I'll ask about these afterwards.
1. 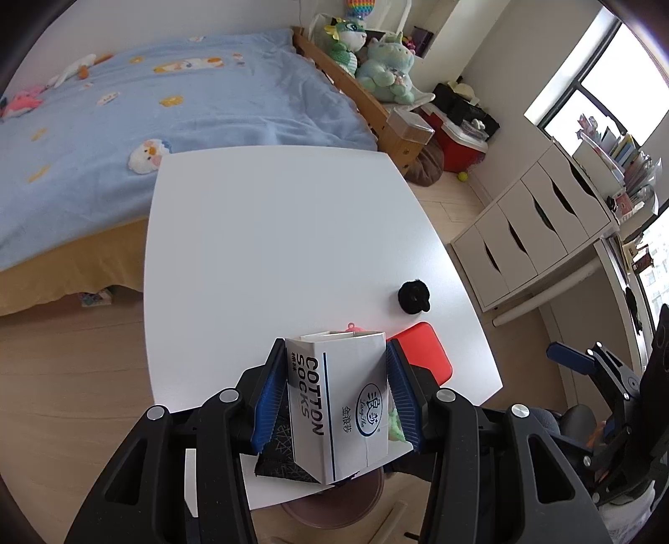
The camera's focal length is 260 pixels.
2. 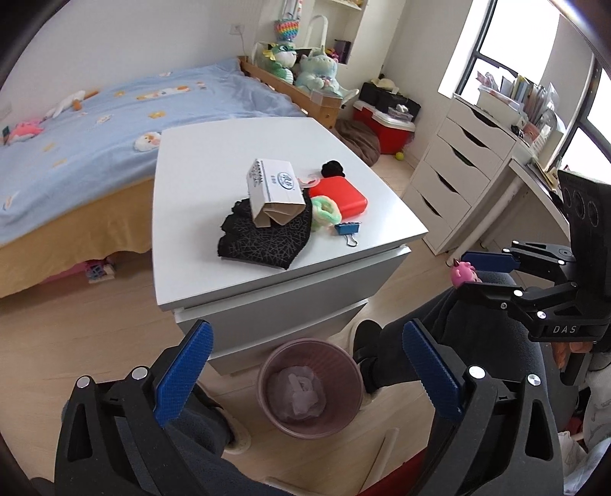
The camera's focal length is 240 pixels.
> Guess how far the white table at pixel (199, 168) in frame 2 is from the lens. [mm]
290 millimeters
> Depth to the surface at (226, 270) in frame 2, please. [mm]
206 millimeters
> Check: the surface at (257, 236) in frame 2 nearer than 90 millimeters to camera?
no
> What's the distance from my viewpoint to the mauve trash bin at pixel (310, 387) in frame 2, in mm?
543 millimeters
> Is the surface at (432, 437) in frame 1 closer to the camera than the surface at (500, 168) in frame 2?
yes
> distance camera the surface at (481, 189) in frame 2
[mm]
716 millimeters
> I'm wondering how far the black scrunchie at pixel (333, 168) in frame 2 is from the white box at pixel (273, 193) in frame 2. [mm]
155 millimeters
